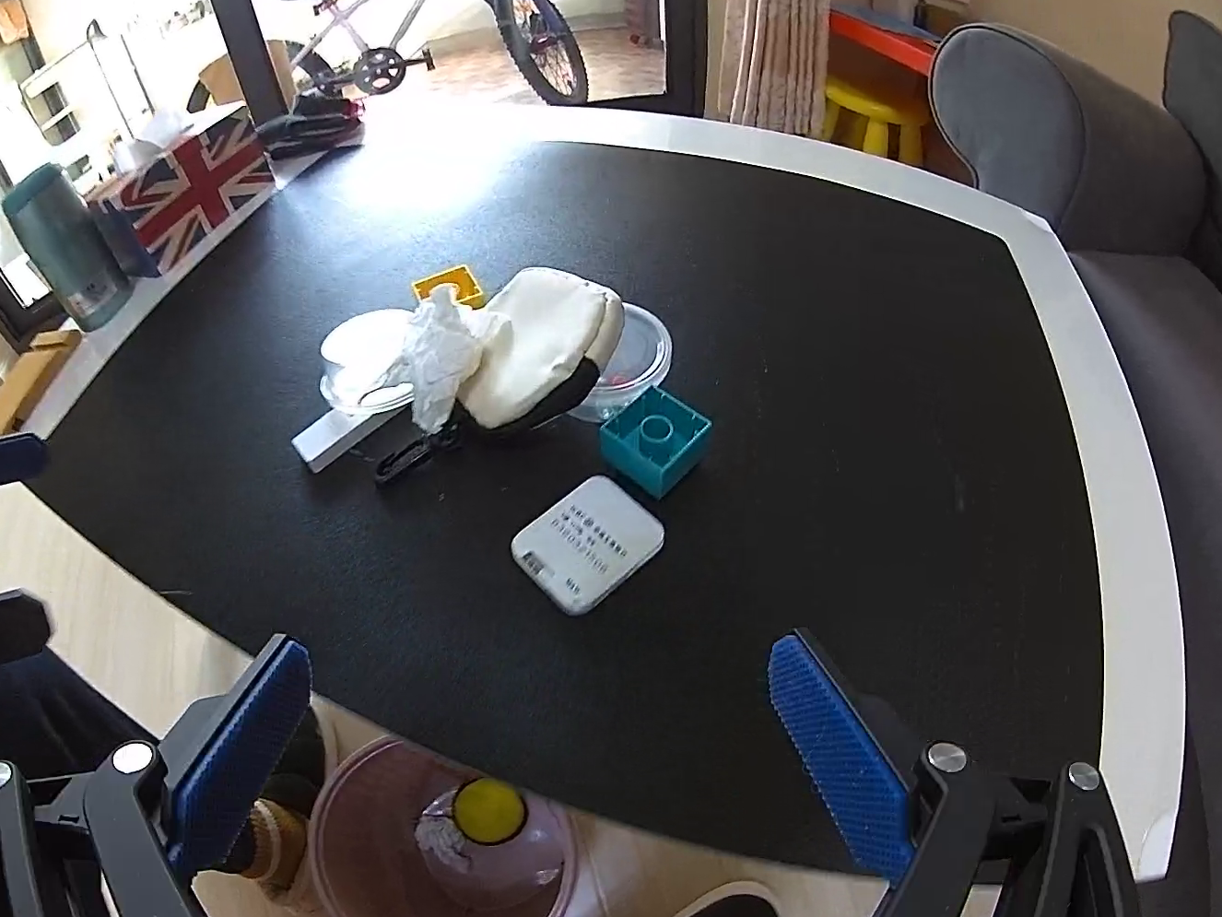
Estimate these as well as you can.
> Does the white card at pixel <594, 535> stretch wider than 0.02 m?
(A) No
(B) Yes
(B) Yes
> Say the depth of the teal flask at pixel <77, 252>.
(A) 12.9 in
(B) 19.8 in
(A) 12.9 in
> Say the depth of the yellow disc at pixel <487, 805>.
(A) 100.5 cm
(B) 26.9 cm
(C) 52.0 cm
(C) 52.0 cm
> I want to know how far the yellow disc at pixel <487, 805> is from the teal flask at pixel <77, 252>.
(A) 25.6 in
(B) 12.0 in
(A) 25.6 in
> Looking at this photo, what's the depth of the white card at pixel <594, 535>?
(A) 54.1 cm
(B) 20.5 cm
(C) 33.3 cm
(B) 20.5 cm
